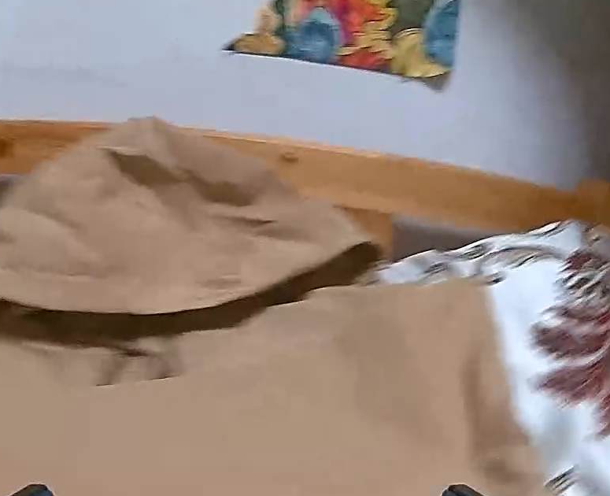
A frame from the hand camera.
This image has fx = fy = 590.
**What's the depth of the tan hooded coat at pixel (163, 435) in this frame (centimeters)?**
I'd say 31.6 cm.

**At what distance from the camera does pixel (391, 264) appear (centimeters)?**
Roughly 51.4 cm.

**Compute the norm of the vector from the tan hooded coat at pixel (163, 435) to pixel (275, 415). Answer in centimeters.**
Best guess: 6.8 cm.

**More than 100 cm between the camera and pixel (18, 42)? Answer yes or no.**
no

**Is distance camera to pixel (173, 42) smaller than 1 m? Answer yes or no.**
yes

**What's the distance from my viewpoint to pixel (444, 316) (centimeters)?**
38.2 cm or so.

